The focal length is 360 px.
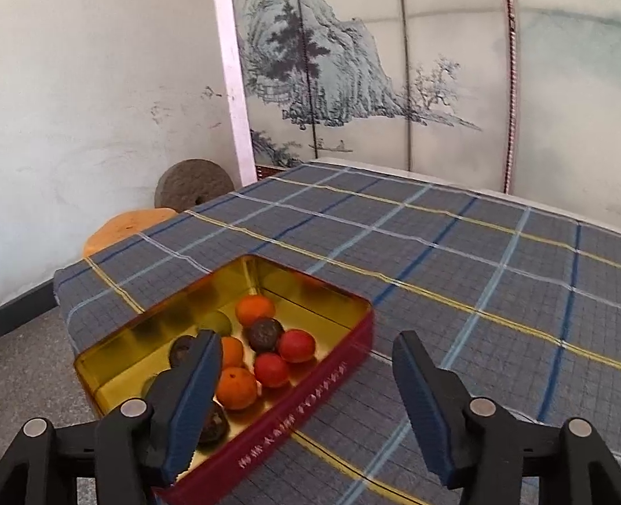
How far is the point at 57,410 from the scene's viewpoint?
0.923 m

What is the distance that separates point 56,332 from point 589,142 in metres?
2.060

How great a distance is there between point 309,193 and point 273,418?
521mm

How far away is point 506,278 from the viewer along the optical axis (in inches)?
15.59

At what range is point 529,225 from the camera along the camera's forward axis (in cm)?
50.3

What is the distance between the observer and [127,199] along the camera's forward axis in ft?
5.319

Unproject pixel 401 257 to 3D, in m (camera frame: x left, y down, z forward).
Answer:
(-0.121, 0.006, 0.464)

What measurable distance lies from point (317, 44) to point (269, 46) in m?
0.308

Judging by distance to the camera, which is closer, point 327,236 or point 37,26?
point 327,236

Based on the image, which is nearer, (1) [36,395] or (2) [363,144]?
(1) [36,395]

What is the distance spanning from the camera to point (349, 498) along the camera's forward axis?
20.2cm

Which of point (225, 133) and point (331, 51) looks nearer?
point (331, 51)

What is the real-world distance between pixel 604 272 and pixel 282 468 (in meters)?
0.470

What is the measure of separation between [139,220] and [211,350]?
1.121 metres

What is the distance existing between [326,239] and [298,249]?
0.152 feet

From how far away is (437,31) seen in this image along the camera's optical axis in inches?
36.92

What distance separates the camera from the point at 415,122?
1.208 meters

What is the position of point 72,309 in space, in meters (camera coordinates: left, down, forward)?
(0.330, 0.082, 0.412)

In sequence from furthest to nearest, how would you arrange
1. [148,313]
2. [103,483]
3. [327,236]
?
[327,236], [148,313], [103,483]

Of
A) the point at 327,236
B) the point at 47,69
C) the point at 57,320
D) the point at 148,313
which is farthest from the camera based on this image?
the point at 57,320

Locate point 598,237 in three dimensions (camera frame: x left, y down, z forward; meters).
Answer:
(-0.475, -0.022, 0.448)

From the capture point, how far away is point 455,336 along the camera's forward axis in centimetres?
32.7

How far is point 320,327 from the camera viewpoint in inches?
14.17
